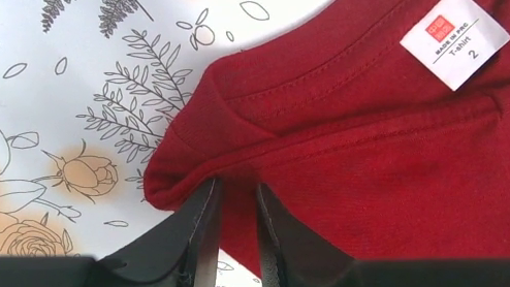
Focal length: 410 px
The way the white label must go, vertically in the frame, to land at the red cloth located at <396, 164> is down.
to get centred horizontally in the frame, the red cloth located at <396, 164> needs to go left.
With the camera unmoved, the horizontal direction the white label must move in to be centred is left.
